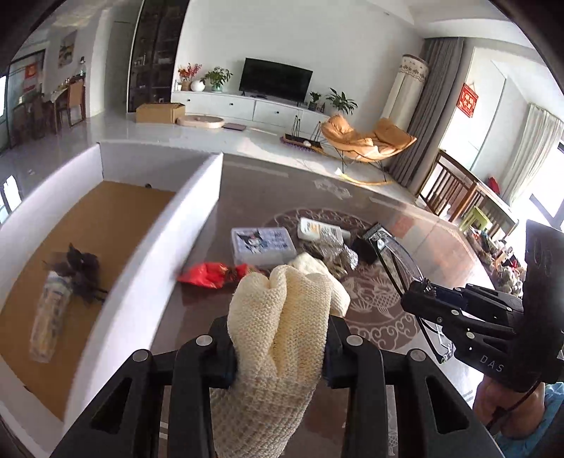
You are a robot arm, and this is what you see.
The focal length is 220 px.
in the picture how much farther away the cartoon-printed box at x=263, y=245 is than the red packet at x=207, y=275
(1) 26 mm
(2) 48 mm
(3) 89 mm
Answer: 2
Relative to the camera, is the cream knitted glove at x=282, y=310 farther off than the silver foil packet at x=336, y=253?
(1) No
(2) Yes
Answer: 1
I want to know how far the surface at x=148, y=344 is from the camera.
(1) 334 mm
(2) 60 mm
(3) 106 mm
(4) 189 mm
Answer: 4
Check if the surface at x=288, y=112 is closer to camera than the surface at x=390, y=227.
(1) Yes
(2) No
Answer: 2
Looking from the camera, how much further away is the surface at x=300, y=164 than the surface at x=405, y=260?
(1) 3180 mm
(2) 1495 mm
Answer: 2
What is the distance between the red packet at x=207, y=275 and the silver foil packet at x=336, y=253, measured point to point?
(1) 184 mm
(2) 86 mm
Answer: 1
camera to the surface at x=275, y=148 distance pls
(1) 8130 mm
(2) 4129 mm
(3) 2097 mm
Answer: 3
